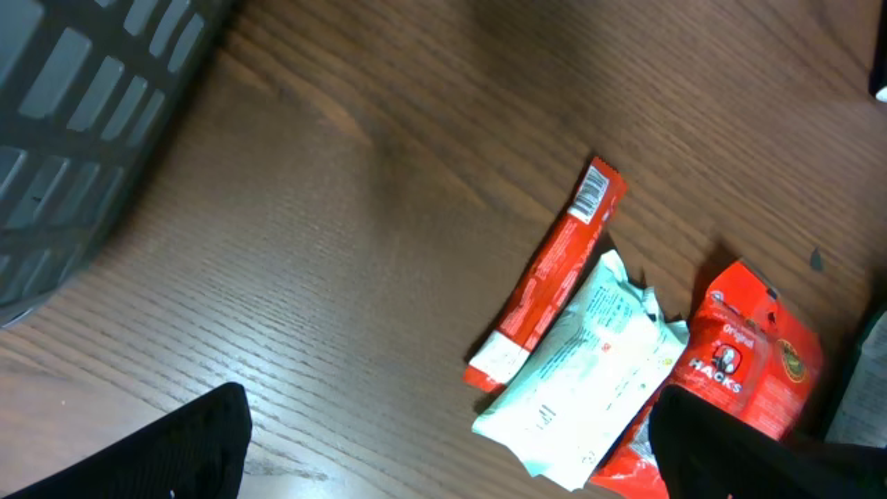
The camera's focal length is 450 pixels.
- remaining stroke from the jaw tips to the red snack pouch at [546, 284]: 16.1 cm.
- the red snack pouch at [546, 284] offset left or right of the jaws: Right: 6.0 cm.
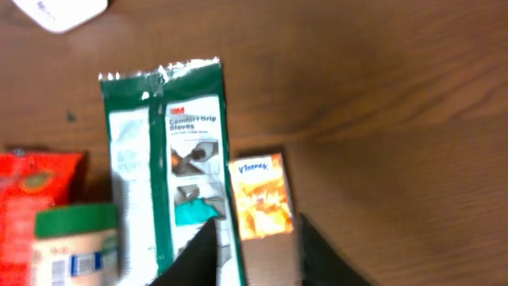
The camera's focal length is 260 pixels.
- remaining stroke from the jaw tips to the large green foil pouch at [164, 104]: 20.8 cm.
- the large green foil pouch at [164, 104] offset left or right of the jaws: Left: 9.9 cm.
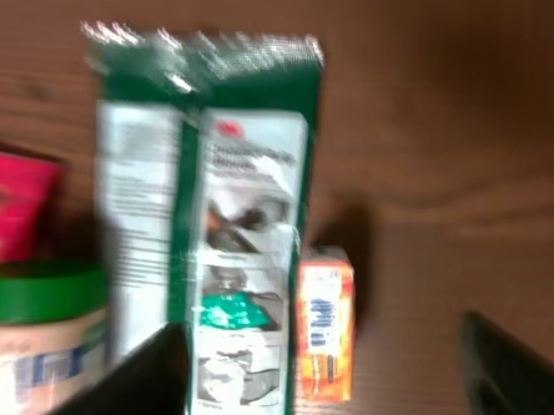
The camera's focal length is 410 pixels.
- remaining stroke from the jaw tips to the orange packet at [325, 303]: 9.5 cm.
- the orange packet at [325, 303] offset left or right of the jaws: Right: 0.5 cm.
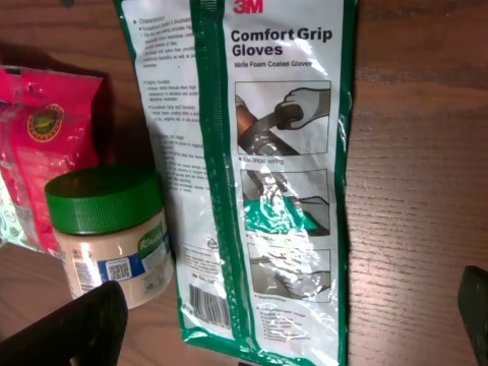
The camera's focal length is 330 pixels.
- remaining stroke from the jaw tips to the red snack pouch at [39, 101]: 15.8 cm.
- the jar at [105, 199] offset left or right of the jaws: Left: 10.1 cm.
